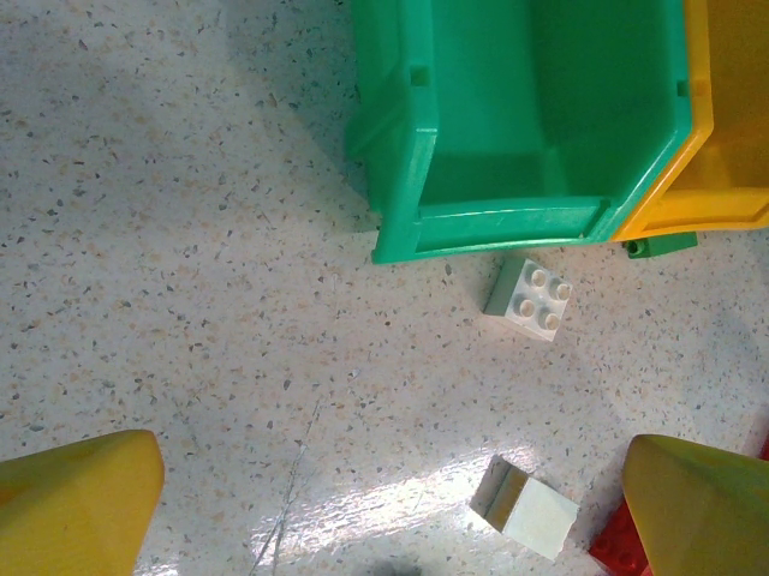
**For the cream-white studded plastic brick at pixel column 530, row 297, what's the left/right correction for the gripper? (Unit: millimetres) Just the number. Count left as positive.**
-68

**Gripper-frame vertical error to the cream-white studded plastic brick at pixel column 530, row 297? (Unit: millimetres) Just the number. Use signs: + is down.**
36

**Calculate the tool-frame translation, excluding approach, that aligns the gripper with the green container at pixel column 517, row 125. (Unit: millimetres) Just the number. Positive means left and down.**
-65, -37

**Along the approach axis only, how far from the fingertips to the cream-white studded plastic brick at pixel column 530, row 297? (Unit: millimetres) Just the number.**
136

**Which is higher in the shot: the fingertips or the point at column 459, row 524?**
the fingertips

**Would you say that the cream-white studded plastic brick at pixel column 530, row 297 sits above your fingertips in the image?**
yes

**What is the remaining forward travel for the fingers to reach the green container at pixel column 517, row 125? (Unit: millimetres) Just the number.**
191

